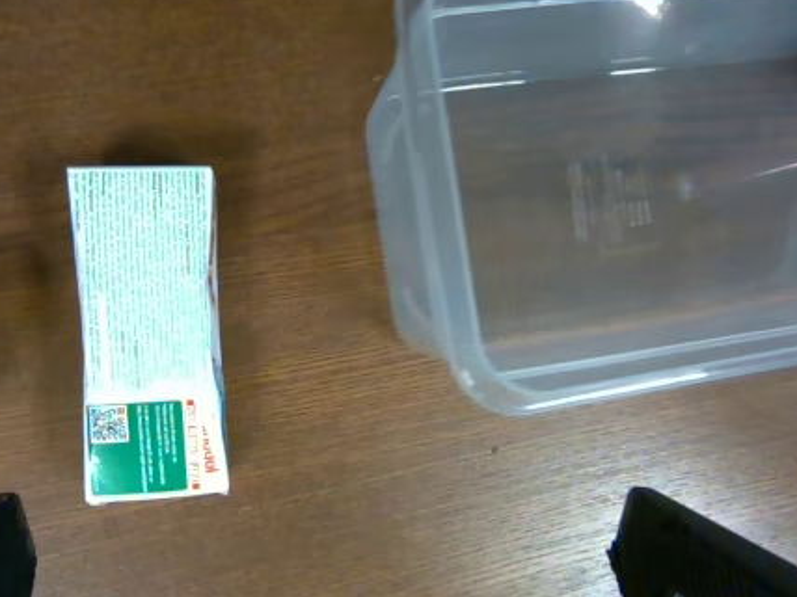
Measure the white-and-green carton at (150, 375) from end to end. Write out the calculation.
Real size ≈ 11.7 cm
Opposite edges: (140, 168), (157, 497)
Size in the image = sqrt((157 - 140)^2 + (497 - 168)^2) = 329 px
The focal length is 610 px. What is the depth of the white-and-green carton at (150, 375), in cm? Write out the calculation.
Depth = focal length * real size / size in the image = 610 * 11.7 / 329 = 21.7 cm
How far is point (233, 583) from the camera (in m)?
0.248
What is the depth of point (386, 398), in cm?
25.9
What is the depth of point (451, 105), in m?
0.266
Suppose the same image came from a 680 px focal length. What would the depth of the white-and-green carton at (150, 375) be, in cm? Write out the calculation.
Depth = focal length * real size / size in the image = 680 * 11.7 / 329 = 24.2 cm
